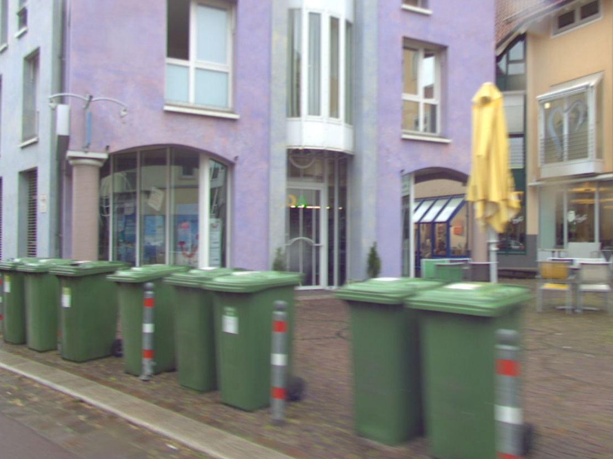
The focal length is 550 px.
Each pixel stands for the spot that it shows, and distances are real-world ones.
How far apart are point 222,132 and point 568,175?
492 inches

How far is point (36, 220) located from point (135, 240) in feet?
13.8

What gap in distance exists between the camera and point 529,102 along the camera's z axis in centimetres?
1981

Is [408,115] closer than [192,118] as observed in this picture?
No

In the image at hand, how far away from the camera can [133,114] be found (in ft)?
32.1

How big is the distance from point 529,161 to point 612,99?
12.0 feet

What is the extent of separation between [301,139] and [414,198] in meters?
3.15

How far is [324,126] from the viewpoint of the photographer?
11338mm

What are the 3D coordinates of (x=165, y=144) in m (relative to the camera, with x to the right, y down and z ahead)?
(-2.51, -1.49, 10.22)

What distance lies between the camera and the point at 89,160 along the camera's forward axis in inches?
376

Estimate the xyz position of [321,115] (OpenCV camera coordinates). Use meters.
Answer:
(0.33, -2.28, 11.35)

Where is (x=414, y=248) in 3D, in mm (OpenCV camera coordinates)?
(2507, 433, 12637)

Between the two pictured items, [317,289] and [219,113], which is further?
[317,289]

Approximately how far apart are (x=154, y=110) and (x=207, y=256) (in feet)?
9.06

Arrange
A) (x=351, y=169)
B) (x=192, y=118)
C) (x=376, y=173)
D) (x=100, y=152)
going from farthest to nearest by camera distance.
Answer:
(x=351, y=169), (x=376, y=173), (x=192, y=118), (x=100, y=152)

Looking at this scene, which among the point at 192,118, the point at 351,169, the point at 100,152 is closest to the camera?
the point at 100,152

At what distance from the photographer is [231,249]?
1073 cm

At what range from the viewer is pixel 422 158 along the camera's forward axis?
12.4 metres

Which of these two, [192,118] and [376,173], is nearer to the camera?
[192,118]

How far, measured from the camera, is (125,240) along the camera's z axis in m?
12.8

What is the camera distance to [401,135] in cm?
1212

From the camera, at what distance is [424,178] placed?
49.9ft

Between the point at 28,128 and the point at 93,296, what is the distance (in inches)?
406
